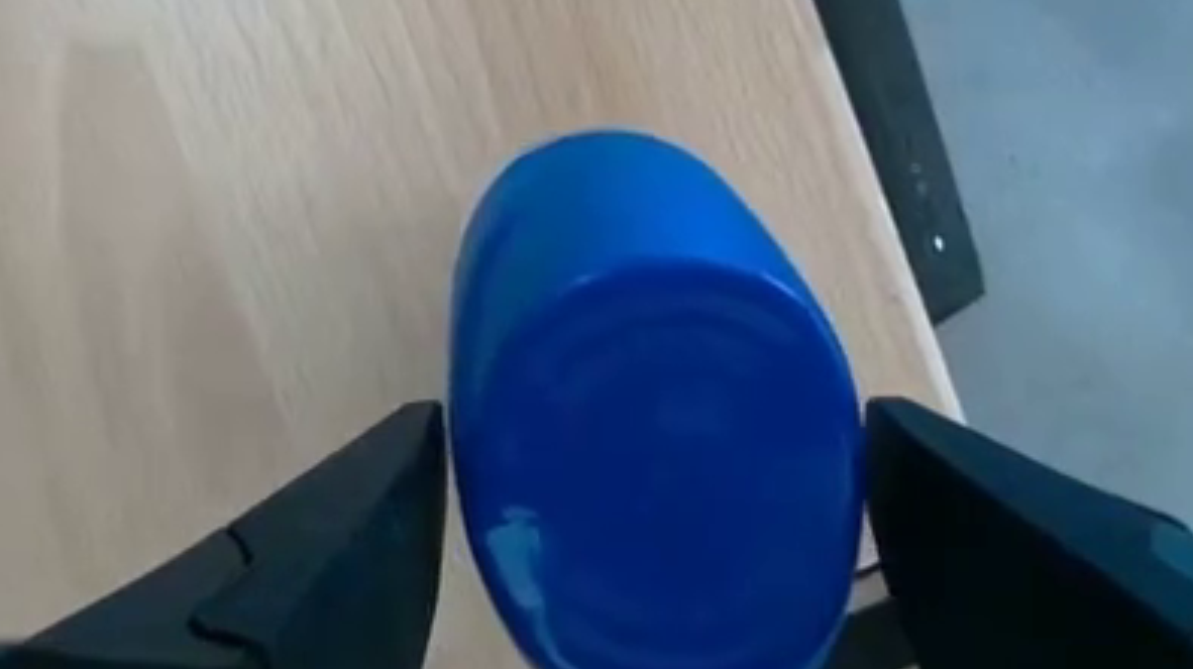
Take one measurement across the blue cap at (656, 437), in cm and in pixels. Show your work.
Actual size: about 3.7 cm
Edges: (452, 437), (858, 437)
Size in the image = 858 - 452 = 406 px
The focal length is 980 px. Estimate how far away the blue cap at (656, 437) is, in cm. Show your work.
Depth = focal length * actual size / size in the image = 980 * 3.7 / 406 = 8.9 cm
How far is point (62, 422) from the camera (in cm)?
17.5
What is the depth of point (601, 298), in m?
0.087
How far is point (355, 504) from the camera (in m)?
0.078
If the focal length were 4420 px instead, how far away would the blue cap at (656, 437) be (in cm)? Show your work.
Depth = focal length * actual size / size in the image = 4420 * 3.7 / 406 = 40.3 cm
